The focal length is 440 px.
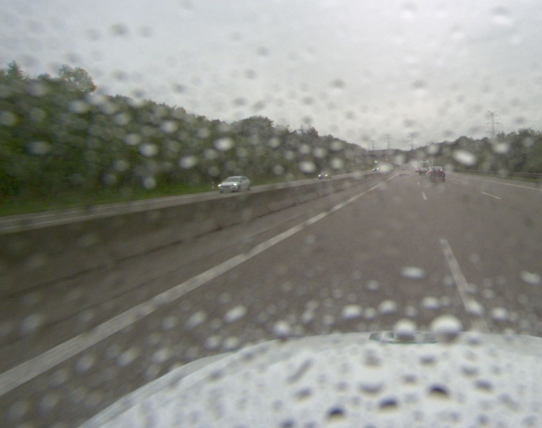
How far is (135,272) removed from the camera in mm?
7856

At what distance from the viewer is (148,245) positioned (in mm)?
9471

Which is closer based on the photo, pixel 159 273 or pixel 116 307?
pixel 116 307

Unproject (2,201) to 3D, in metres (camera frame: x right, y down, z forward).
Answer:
(-16.98, -1.15, 36.00)

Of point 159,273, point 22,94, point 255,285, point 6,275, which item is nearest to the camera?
point 255,285

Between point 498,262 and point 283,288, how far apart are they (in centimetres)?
333

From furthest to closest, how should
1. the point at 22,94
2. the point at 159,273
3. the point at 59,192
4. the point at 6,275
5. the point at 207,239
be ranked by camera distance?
the point at 22,94 > the point at 59,192 > the point at 207,239 > the point at 159,273 > the point at 6,275

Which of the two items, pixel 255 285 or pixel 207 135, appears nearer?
pixel 255 285

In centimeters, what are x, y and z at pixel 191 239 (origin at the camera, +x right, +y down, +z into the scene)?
(-157, 51, 1078)

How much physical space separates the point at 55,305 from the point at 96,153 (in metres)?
41.2

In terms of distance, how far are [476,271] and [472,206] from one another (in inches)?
414

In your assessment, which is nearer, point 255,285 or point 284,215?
point 255,285

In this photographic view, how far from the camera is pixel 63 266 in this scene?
25.3ft

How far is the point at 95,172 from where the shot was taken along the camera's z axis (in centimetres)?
4529

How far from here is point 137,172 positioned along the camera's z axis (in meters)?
48.6

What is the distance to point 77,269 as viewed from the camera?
7.87m

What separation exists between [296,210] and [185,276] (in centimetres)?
983

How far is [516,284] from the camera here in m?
5.13

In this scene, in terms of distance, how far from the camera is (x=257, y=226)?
12.7m

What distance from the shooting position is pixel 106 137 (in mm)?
48209

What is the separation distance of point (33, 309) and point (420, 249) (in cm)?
554

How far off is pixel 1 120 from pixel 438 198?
4061cm

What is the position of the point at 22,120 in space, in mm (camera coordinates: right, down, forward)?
(-18732, -7657, 41667)
